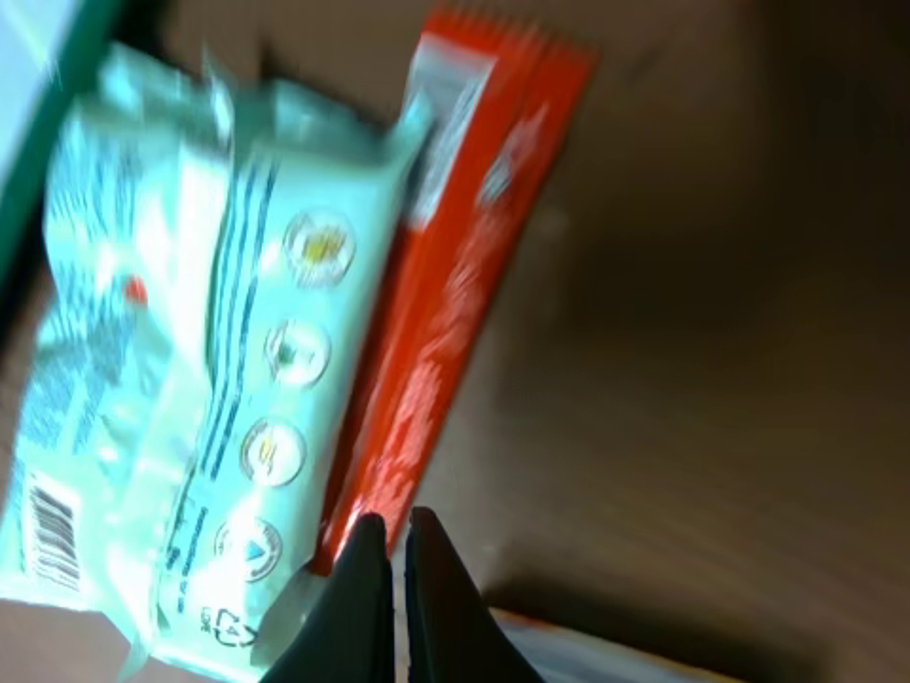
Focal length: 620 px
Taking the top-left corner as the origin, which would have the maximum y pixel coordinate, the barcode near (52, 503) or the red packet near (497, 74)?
the barcode
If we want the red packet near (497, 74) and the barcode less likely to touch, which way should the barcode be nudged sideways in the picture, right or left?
left
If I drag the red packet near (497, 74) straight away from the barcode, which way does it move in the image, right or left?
right
